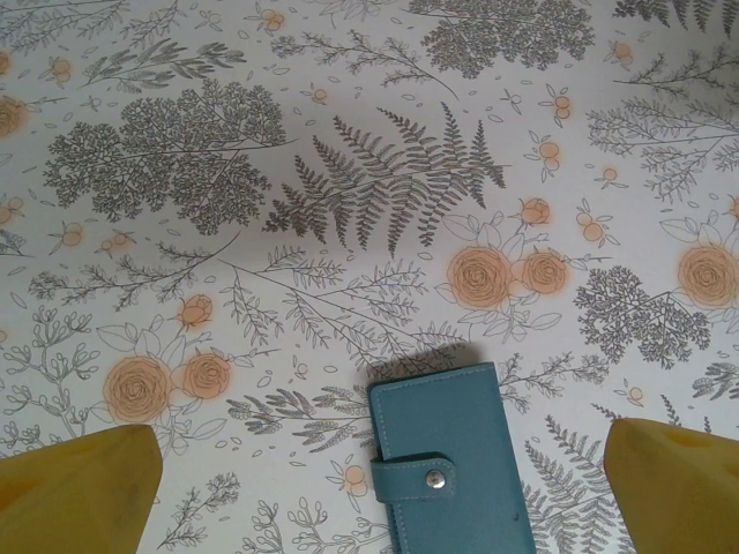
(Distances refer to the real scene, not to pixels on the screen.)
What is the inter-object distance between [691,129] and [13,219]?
0.448 meters

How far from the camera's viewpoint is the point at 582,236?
0.941ft

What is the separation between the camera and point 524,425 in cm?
26.5

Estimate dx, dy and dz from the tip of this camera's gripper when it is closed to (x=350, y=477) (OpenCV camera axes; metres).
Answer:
(-0.015, 0.080, 0.164)

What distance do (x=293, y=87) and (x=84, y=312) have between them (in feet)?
0.640

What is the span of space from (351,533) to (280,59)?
0.303 m

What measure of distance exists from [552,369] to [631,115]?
0.182 meters

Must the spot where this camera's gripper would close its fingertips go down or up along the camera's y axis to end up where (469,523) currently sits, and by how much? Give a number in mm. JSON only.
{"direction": "down", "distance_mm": 94}

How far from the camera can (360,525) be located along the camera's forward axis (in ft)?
0.828

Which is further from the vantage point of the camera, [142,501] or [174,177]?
[174,177]

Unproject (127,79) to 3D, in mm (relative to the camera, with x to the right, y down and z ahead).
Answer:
(-166, -134, 300)

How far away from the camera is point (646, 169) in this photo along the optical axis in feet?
0.972

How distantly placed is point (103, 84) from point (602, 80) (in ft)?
1.114

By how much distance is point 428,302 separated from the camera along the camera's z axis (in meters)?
0.277

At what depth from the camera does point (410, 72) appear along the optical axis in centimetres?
30.5

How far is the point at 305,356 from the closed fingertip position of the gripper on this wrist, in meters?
0.181

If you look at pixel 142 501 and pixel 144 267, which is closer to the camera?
pixel 142 501

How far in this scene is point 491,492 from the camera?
0.772ft

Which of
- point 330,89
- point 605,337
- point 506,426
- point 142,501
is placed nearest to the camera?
point 142,501

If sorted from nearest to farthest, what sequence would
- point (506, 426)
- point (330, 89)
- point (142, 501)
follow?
point (142, 501) < point (506, 426) < point (330, 89)

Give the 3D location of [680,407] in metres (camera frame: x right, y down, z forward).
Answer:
(0.185, 0.079, 0.268)

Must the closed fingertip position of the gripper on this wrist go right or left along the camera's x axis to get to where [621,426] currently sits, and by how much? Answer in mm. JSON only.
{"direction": "right", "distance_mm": 47}

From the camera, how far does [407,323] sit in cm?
27.4

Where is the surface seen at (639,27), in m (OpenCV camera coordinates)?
(0.189, -0.178, 0.316)

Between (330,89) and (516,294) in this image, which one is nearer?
(516,294)

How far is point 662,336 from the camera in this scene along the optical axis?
0.905ft

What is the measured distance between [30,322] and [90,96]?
0.499 feet
